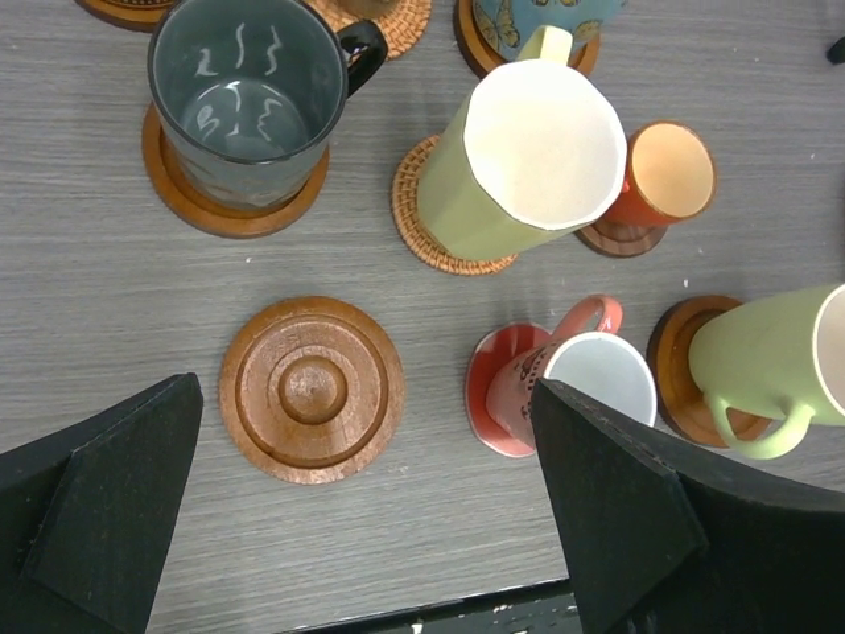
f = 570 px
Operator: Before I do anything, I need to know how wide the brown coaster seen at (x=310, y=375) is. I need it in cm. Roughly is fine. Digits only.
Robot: 11
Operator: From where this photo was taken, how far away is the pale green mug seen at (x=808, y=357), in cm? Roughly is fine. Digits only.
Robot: 30
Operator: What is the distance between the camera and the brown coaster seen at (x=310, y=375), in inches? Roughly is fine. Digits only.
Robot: 13
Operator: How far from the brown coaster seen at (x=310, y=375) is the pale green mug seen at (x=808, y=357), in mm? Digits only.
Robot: 272
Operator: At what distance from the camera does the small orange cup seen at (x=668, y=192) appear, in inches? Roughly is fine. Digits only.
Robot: 14
